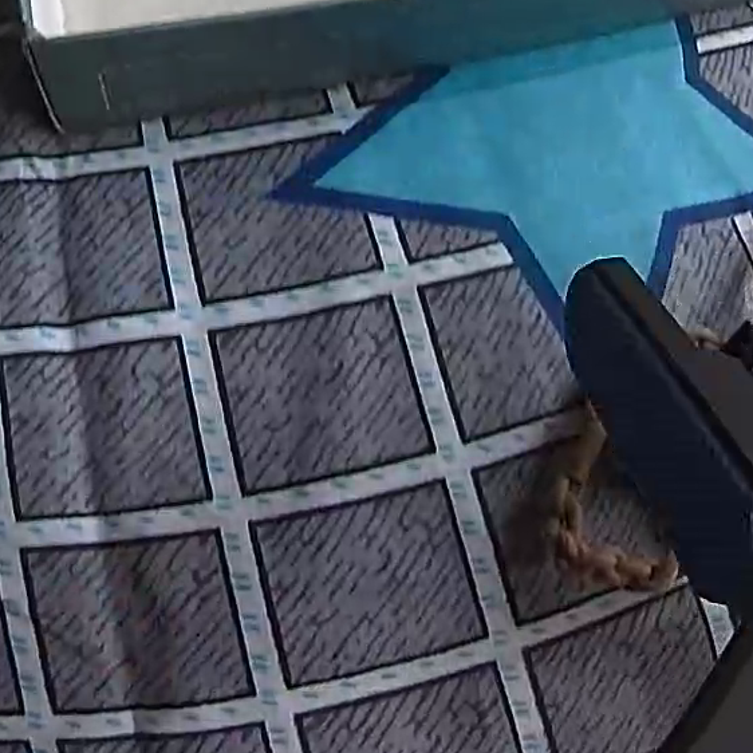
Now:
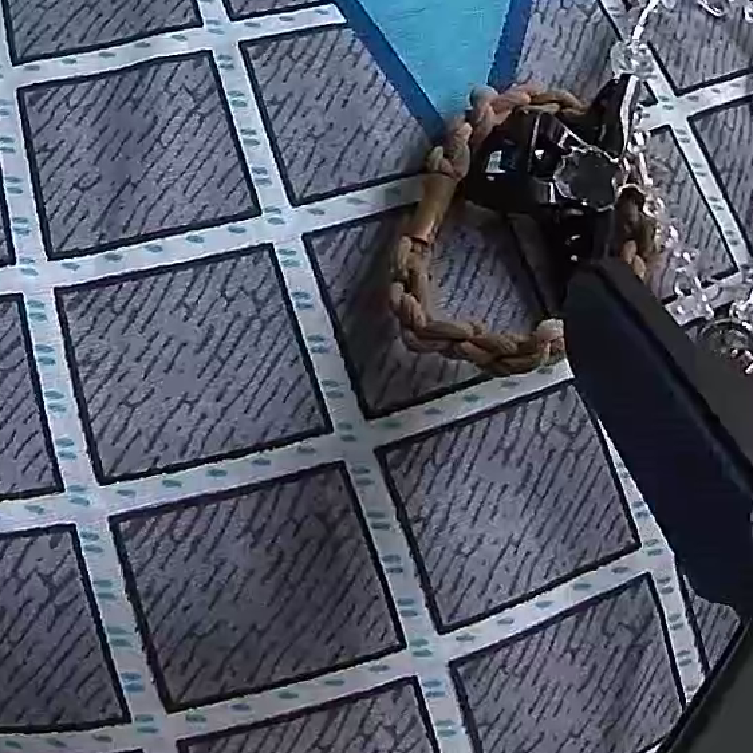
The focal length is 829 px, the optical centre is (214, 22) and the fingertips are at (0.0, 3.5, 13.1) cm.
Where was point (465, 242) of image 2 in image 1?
[611, 473]
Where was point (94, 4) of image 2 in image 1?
[278, 244]
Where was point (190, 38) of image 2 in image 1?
[372, 281]
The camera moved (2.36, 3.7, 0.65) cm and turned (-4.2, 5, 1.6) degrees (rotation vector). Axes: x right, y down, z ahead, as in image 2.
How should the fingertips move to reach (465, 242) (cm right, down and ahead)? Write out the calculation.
Same point in image 1: (611, 473)
Lens distortion: too large to triangulate
Depth by eye ≈ 13.8 cm
Right of the camera ≈ 4.4 cm
Down from the camera ≈ 3.9 cm
Offset = (right, down, depth) − fingertips = (4.4, 3.9, 13.8) − (0.0, 3.5, 13.1) = (4.4, 0.4, 0.7) cm
Between the fingers? maybe
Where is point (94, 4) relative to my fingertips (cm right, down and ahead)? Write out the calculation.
Same point in image 1: (278, 244)
Lens distortion: small
Without the rotation = (278, 244) rotated by (4.2, -5, -1.6) degrees = (210, 179)
Disparity in y = 179 − 4 = 175 px
Pixels from centre = 179 − 22 = 157 px
Depth = (focal length × move down − pixels from centre × move ahead) ÷ disparity = (829 × 3.7 − 157 × 0.65) ÷ 175 = (3067.3 − 102.05) ÷ 175 = 2965.25 ÷ 175 = 16.9 cm
Right of the camera = (x − centre x) × depth ÷ focal length = (94 − 214) × 16.9 ÷ 829 = -2.4 cm
Down from the camera = (y − centre y) × depth ÷ focal length = (4 − 22) × 16.9 ÷ 829 = -0.4 cm
Offset = (right, down, depth) − fingertips = (-2.4, -0.4, 16.9) − (0.0, 3.5, 13.1) = (-2.4, -3.9, 3.8) cm
Between the fingers? no
